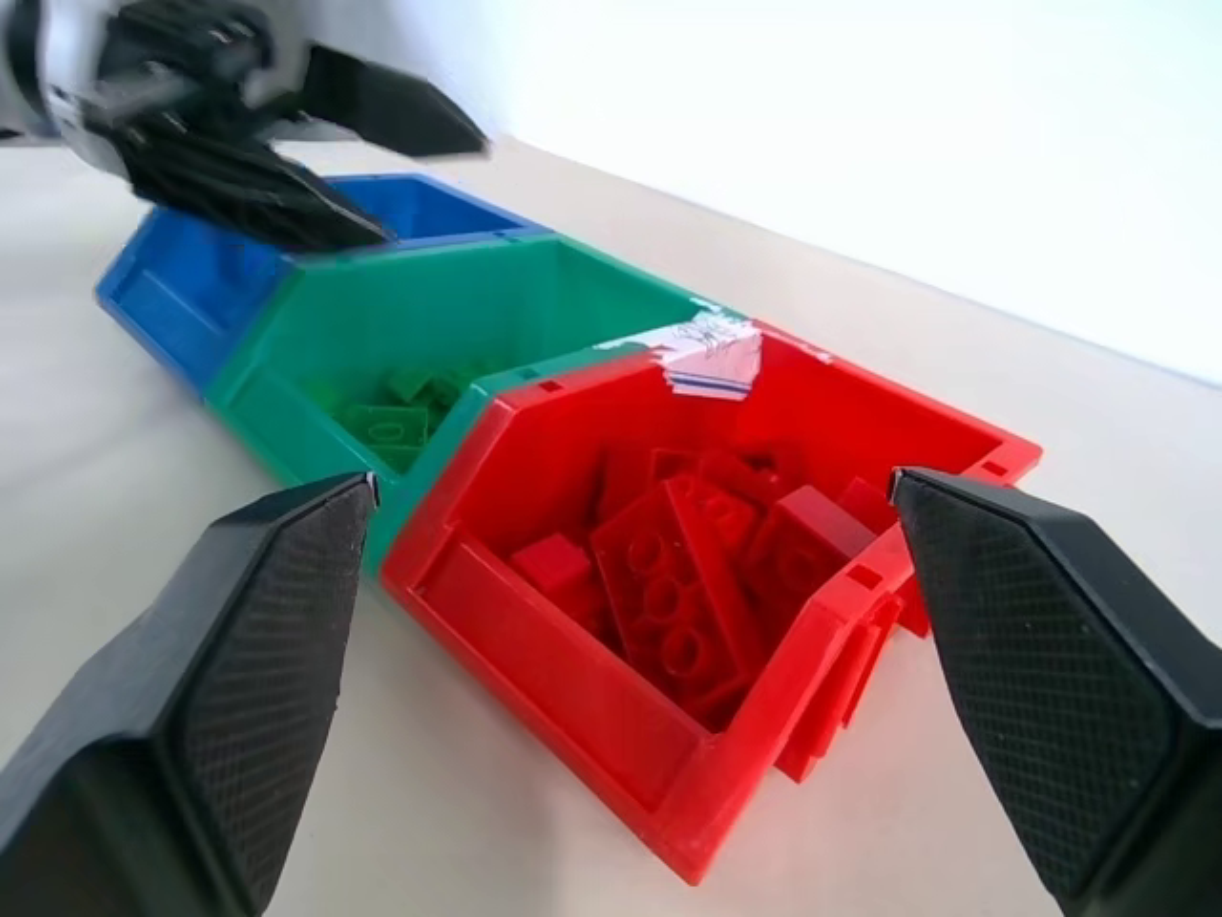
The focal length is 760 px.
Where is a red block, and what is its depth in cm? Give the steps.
Pixel: (680, 612)
Endpoints: (621, 635), (738, 587)
Size in pixels = √((738 - 621)² + (635 - 587)²) = 126 px
True size ≈ 3.4 cm
Distance = focal length · true size / size in pixels = 760 · 3.4 / 126 = 20.5 cm
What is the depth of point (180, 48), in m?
0.219
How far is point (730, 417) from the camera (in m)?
0.303
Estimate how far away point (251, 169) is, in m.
0.209
